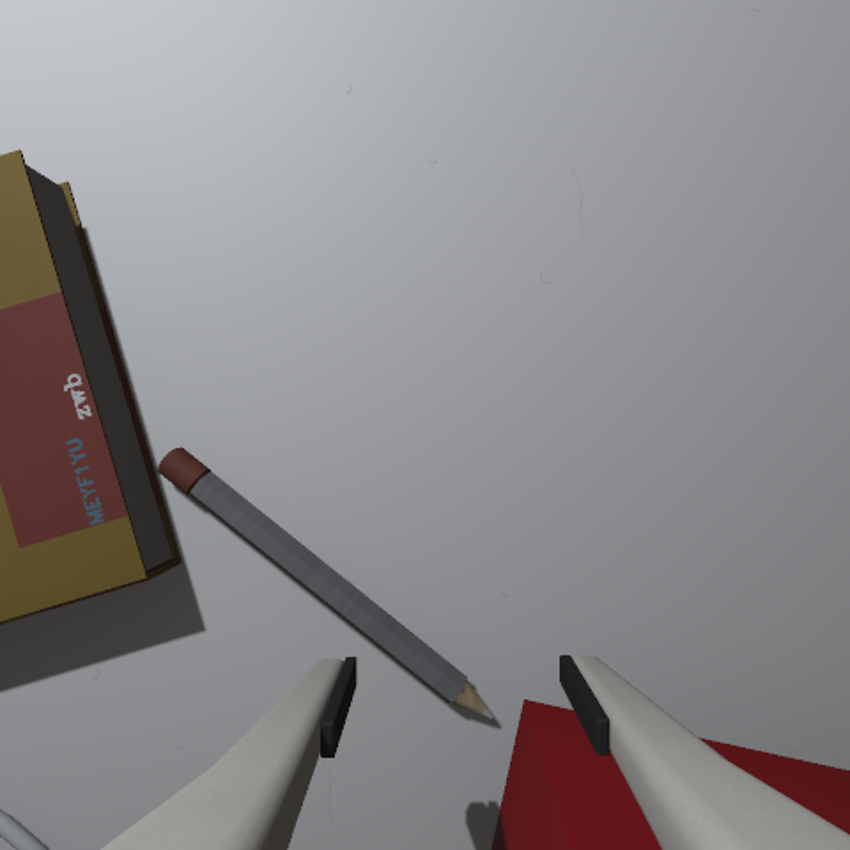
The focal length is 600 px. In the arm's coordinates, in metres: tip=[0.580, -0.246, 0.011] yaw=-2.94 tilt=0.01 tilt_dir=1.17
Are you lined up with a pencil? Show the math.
Pencil: at (321, 579)
Where the gripper would land: (451, 592)
Offset right in the image ≈ -0.040 m
Offset up in the image ≈ 0.007 m
Image right, in the arm's axes = (cos(yaw), sin(yaw)) = (cos(-2.94), sin(-2.94)) = (-0.980, -0.200)
Image up, in the arm's axes = (-sin(yaw), cos(yaw)) = (0.200, -0.980)
Move = offset right * image right + offset up * image up = -0.040 * (-0.980, -0.200) + 0.007 * (0.200, -0.980) = (0.041, 0.001) m
Goal = tip + move = (0.580, -0.246) + (0.041, 0.001) = (0.621, -0.245) m
Distance to move = sqrt(0.041^2 + 0.001^2) = 0.041 m
Lined up (within 0.02 m)? 0.041 >= 0.02, so no
